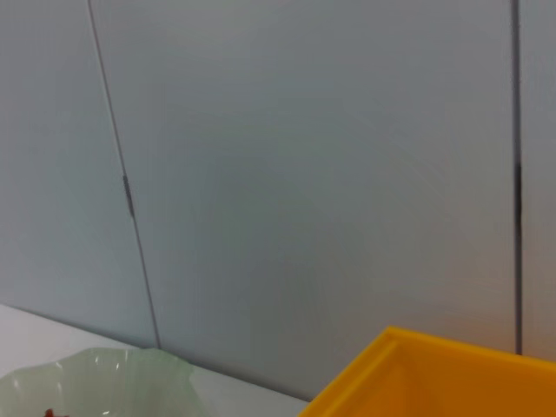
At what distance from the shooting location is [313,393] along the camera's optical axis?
0.50 meters

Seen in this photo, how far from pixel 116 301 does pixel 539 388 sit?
48.3 centimetres

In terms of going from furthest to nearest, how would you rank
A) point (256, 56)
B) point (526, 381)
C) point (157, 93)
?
point (157, 93)
point (256, 56)
point (526, 381)

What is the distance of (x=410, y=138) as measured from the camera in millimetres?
379

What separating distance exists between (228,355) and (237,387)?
3.9cm

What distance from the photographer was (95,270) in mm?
656

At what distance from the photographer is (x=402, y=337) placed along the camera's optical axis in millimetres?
383

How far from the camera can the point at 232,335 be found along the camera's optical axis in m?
0.55

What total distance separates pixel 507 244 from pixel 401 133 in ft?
0.35

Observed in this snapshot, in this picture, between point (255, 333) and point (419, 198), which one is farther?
point (255, 333)

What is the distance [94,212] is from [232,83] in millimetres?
270

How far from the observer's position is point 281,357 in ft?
1.69

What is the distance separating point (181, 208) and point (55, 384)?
0.20m

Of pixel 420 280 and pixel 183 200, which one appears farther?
pixel 183 200

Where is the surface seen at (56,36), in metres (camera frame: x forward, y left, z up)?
(0.567, 0.243, 0.185)

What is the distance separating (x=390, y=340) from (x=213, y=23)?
0.29m

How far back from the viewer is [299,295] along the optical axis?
0.48m

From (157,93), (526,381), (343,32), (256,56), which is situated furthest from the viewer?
(157,93)

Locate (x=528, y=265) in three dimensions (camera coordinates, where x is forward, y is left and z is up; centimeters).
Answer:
(36.1, -16.7, -3.8)

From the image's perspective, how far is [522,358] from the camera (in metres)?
0.34

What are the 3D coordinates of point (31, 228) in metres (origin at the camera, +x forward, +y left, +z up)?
(0.713, 0.338, -0.026)

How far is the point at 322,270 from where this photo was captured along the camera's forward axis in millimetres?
457

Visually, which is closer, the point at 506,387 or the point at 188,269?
the point at 506,387
